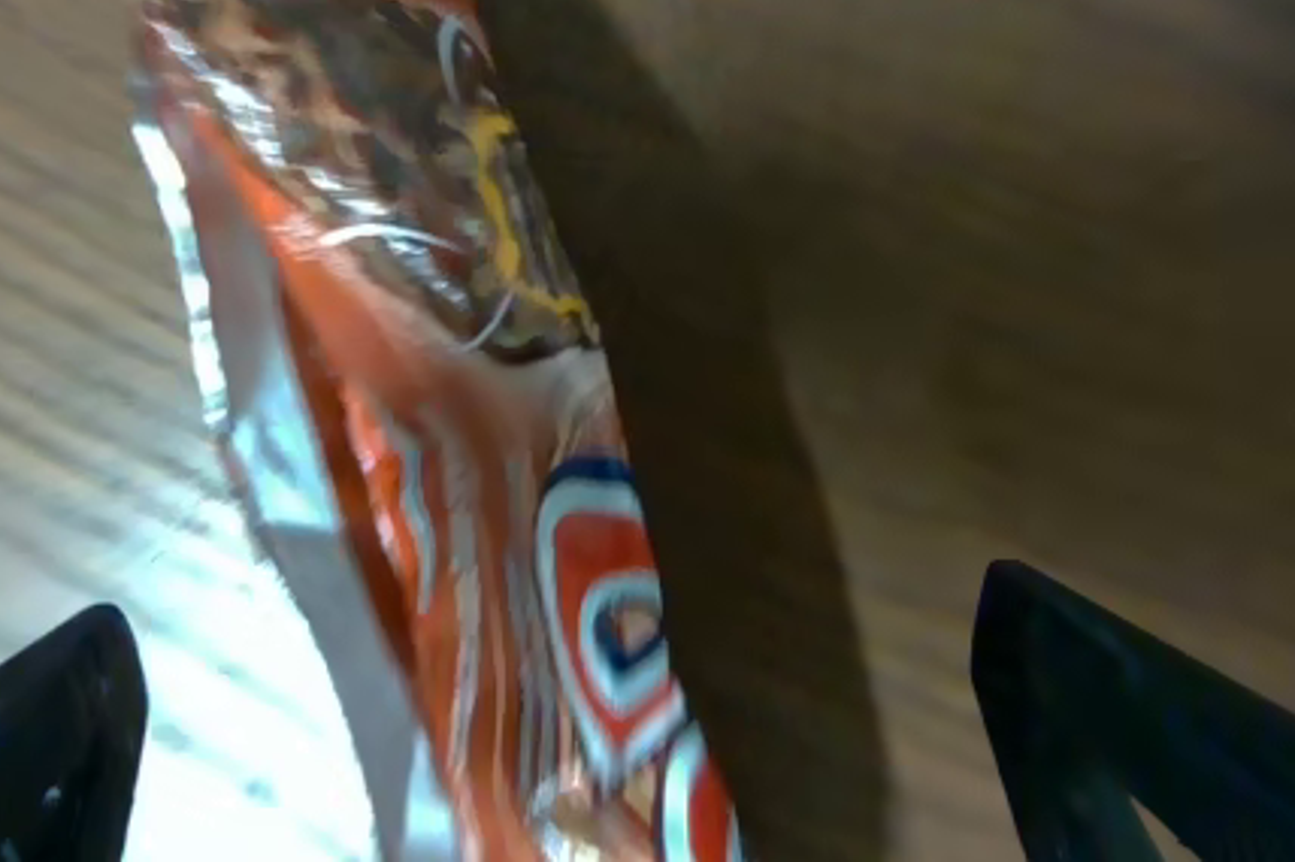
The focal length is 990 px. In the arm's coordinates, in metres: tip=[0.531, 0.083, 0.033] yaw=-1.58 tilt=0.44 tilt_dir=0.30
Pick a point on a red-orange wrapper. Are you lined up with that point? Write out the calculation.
Red-orange wrapper: pixel (449, 470)
Where the gripper would land: (536, 651)
Offset right in the image ≈ -0.010 m
Offset up in the image ≈ 0.017 m
Image right, in the arm's axes = (cos(yaw), sin(yaw)) = (cos(-1.58), sin(-1.58)) = (-0.009, -1.000)
Image up, in the arm's axes = (-sin(yaw), cos(yaw)) = (1.000, -0.009)
Move = offset right × image right + offset up × image up = -0.010 × (-0.009, -1.000) + 0.017 × (1.000, -0.009) = (0.017, 0.010) m
Goal = tip + move = (0.531, 0.083) + (0.017, 0.010) = (0.548, 0.093) m
Length of the move = √(0.017² + 0.010²) = 0.01972 m
Lined up (within 0.02 m)? 0.01972 < 0.02, so yes
